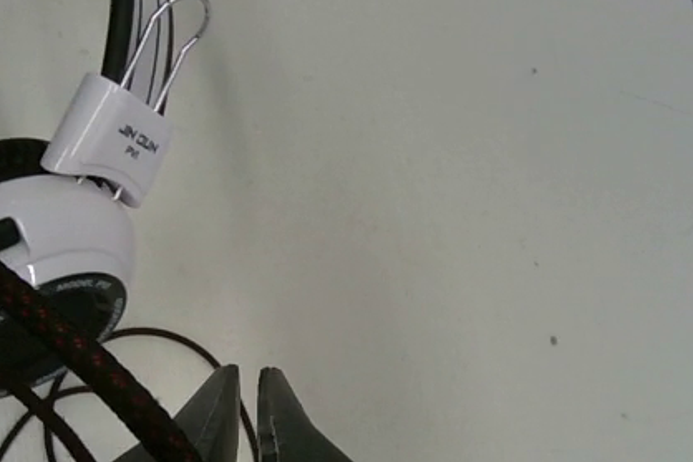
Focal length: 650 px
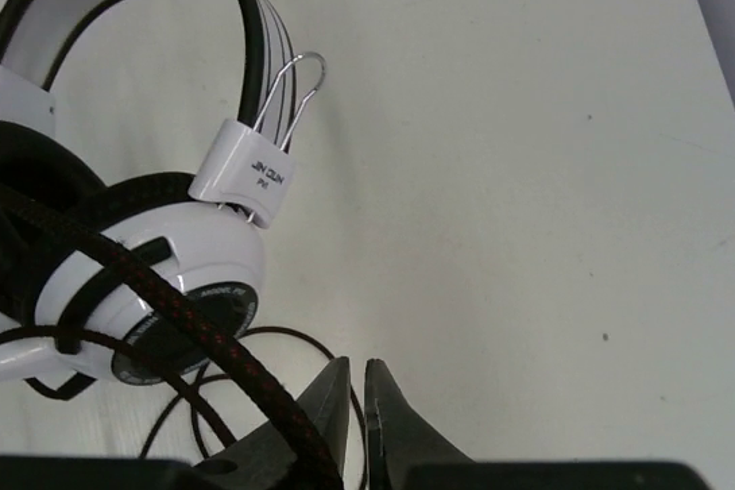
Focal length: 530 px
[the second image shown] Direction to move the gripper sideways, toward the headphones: left.
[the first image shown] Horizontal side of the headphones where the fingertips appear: right
